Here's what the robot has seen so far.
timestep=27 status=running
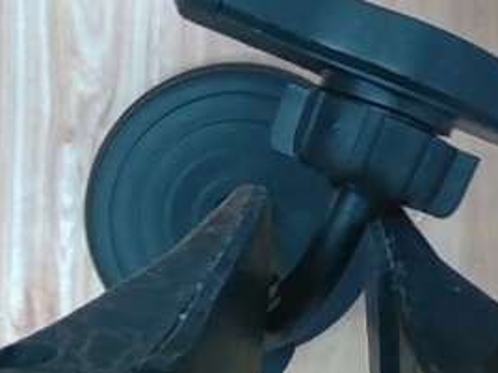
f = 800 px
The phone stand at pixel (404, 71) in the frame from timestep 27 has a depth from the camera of 116 mm.
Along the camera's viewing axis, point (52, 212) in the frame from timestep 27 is 321 mm out.
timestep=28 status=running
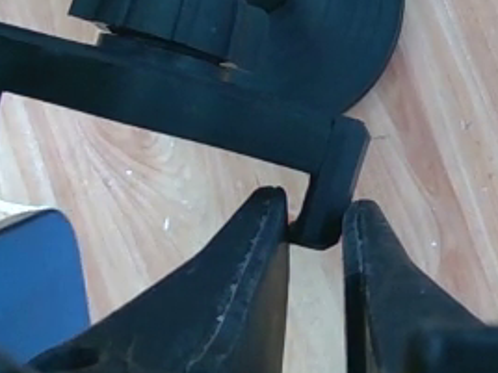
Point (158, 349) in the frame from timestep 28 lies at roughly 80 mm from the camera.
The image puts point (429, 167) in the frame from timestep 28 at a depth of 321 mm.
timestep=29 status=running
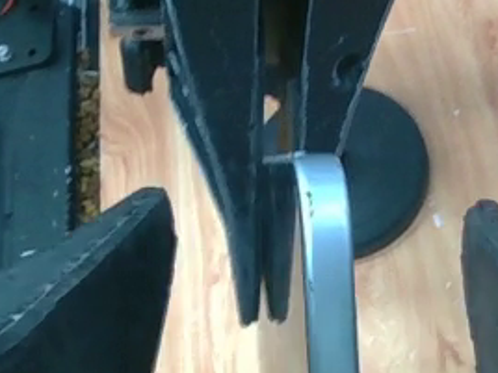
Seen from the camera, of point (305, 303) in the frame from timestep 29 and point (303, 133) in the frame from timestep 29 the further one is point (303, 133) in the frame from timestep 29.
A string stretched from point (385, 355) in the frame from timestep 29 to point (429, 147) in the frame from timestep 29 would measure 126 mm.
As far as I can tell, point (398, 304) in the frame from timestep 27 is 91 mm from the camera.
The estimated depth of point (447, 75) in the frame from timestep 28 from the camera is 320 mm.
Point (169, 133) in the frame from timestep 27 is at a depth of 301 mm.
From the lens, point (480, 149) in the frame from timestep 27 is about 309 mm away.
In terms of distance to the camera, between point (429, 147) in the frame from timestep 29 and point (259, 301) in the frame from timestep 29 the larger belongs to point (429, 147) in the frame from timestep 29.
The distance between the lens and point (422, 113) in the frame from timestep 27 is 123 mm.
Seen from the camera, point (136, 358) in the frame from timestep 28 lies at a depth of 77 mm.
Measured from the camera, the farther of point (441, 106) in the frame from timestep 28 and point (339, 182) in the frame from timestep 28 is point (441, 106) in the frame from timestep 28.
